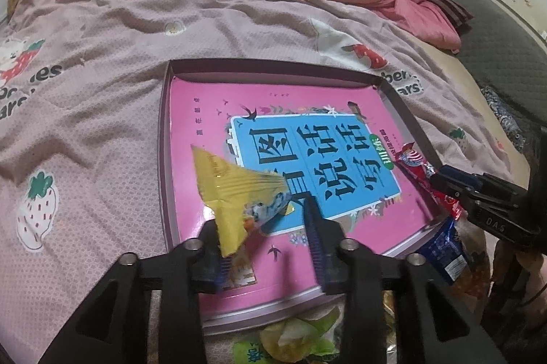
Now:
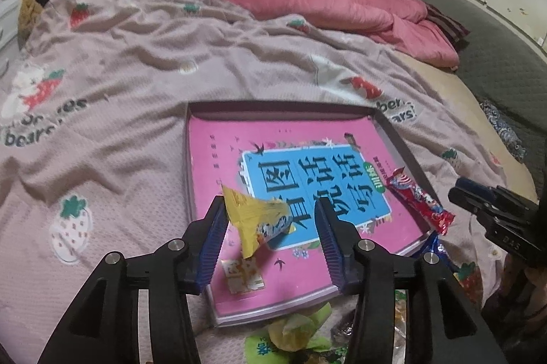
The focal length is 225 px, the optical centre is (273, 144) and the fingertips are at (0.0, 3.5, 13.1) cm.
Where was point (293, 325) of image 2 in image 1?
[293, 335]
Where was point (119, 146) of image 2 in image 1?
[90, 112]
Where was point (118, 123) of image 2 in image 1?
[92, 88]
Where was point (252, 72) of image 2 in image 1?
[245, 33]
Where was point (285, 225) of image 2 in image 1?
[282, 205]
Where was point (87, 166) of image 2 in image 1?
[53, 136]
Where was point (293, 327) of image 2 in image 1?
[292, 337]
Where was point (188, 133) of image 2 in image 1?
[169, 95]
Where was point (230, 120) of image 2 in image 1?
[218, 82]
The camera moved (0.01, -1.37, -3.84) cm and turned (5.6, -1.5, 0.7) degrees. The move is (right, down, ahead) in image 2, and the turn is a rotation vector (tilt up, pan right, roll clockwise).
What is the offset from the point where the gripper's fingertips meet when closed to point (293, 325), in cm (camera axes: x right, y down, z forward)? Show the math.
Same point in image 1: (293, 335)
Lens distortion: noticeable, but triangulation still works here
Corrected for the turn = (293, 335) rotated by (-5.6, 1.5, -0.7) degrees = (304, 377)
Disparity in y = 377 - 325 = 52 px
Pixels from centre = 377 - 144 = 233 px
Depth = (focal length * move down - pixels from centre * move ahead) / disparity = (225 * (-1.37) - 233 * (-3.84)) / 52 = (-308.25 - (-894.72)) / 52 = 586.47 / 52 = 11.3 cm
Right of the camera ≈ 1.3 cm
Down from the camera ≈ 12.1 cm
Offset = (right, down, depth) - fingertips = (1.3, 12.1, 11.3) - (0.0, 3.5, 13.1) = (1.3, 8.6, -1.8) cm
Would the fingertips close on that exact spot? no
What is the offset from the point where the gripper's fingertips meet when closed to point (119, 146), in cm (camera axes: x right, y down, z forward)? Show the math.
Same point in image 1: (90, 112)
Lens distortion: too large to triangulate
Depth by eye ≈ 19.6 cm
Right of the camera ≈ -16.3 cm
Down from the camera ≈ 0.3 cm
Offset = (right, down, depth) - fingertips = (-16.3, 0.3, 19.6) - (0.0, 3.5, 13.1) = (-16.3, -3.2, 6.5) cm
Would the fingertips close on that exact spot? no
